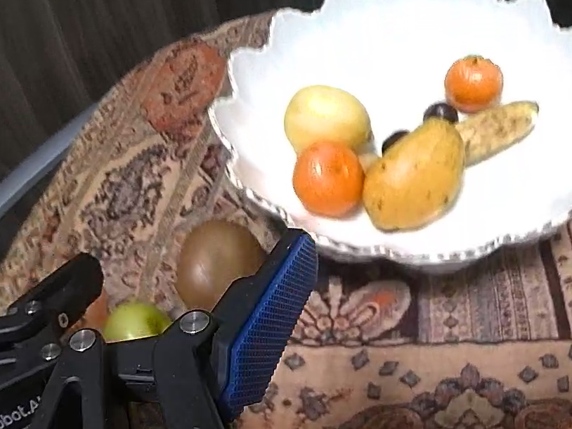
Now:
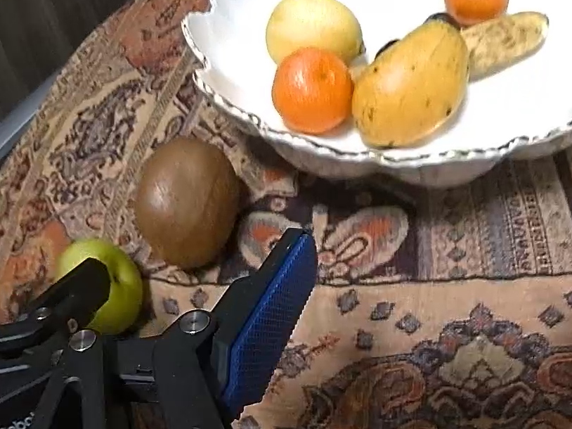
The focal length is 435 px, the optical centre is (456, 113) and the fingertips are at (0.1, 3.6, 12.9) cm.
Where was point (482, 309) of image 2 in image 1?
[471, 368]
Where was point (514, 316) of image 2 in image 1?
[497, 373]
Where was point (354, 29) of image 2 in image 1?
[363, 119]
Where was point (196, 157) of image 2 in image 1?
[230, 241]
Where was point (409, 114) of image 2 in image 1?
[412, 205]
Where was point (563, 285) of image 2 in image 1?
[539, 349]
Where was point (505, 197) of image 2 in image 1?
[494, 273]
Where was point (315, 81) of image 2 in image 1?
[331, 175]
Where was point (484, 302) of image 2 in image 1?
[473, 362]
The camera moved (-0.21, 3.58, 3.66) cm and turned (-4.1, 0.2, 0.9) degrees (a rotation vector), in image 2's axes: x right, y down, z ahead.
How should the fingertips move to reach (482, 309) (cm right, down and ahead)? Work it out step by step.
Match in image 1: (471, 368)
Lens distortion: too large to triangulate
Estimated depth ≈ 18.2 cm
Right of the camera ≈ 1.2 cm
Down from the camera ≈ 8.8 cm
Offset = (right, down, depth) - fingertips = (1.2, 8.8, 18.2) - (0.1, 3.6, 12.9) = (1.1, 5.2, 5.3) cm
Between the fingers? no
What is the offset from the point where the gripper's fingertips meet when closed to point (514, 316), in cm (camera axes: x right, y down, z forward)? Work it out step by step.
Match in image 1: (497, 373)
Lens distortion: too large to triangulate
Estimated depth ≈ 18.0 cm
Right of the camera ≈ 2.6 cm
Down from the camera ≈ 9.1 cm
Offset = (right, down, depth) - fingertips = (2.6, 9.1, 18.0) - (0.1, 3.6, 12.9) = (2.5, 5.5, 5.1) cm
Between the fingers? no
